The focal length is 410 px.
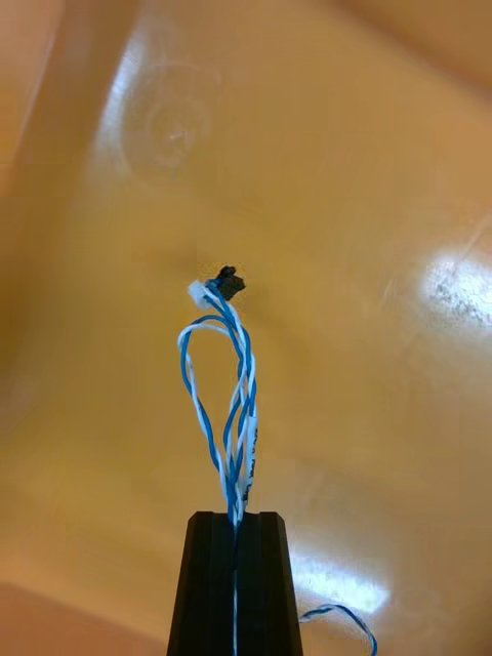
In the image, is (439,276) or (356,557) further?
(356,557)

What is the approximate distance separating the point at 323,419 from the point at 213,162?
10.5 centimetres

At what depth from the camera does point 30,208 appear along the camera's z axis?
142mm

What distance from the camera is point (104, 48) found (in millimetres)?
129

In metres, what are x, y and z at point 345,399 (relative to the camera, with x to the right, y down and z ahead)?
(0.043, 0.028, 0.158)

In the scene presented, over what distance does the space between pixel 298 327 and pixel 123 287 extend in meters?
0.066

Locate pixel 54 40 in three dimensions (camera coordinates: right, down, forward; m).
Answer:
(-0.059, -0.092, 0.128)

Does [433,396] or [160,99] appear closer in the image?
[160,99]

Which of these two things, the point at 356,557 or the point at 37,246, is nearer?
the point at 37,246

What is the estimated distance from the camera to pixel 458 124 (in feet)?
0.434

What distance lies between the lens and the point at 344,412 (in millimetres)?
160

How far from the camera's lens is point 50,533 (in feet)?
0.588

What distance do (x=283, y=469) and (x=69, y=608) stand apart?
126 millimetres

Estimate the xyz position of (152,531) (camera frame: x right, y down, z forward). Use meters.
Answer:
(-0.038, 0.090, 0.178)

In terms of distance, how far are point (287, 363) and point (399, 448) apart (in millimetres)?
59

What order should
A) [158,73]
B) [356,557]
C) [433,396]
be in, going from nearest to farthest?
[158,73] < [433,396] < [356,557]

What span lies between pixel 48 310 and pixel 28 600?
0.141 m

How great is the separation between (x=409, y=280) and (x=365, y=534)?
0.112 meters

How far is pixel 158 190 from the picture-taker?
5.49 inches

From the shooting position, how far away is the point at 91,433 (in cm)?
16.5

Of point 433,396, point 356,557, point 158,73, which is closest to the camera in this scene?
point 158,73

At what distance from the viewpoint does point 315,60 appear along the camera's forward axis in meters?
0.128

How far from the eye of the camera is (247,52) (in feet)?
0.420
